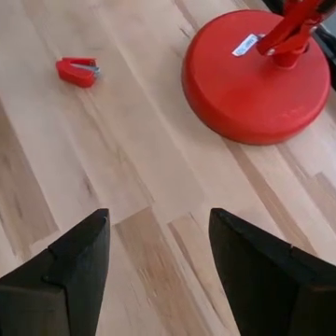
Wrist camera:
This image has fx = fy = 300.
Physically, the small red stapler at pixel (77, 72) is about 4.2 cm in length.
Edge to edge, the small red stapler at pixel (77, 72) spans 2.8 cm.
